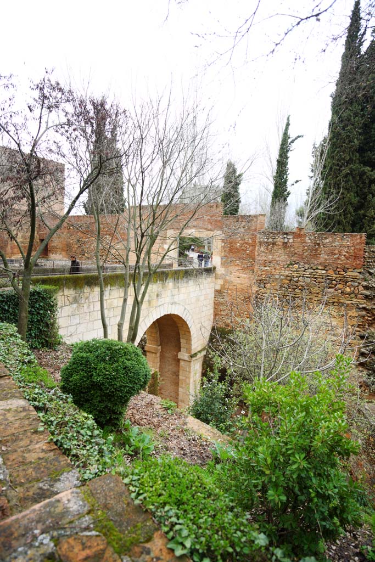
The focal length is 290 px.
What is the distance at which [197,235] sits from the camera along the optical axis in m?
12.0

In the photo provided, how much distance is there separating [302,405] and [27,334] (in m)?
4.48

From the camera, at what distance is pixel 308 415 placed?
6.18 feet

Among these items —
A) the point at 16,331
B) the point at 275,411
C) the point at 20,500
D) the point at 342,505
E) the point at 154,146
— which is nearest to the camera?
the point at 20,500

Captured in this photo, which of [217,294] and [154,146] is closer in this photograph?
[154,146]

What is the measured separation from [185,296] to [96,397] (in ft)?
20.8

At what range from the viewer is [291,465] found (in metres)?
1.69

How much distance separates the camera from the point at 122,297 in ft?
22.3

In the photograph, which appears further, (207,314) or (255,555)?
(207,314)

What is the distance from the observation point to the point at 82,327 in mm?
5930

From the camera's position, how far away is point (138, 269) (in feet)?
20.3

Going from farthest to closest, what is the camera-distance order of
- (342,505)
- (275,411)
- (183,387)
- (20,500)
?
(183,387) → (275,411) → (342,505) → (20,500)

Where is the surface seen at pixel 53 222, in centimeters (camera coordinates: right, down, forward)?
(-578, -255, 1241)

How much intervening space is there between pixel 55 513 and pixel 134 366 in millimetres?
2208

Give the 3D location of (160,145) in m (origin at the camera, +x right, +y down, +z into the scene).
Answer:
(-0.50, -2.44, 5.19)

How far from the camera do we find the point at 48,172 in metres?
3.90

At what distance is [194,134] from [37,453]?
5384 millimetres

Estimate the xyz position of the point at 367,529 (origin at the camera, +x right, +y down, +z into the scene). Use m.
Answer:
(1.74, 2.41, 2.78)

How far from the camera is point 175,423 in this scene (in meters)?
4.82

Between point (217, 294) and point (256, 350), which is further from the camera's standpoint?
point (217, 294)

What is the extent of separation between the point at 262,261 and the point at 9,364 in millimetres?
8481

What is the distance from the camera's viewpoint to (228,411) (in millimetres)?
5762

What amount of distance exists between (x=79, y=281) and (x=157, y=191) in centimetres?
236
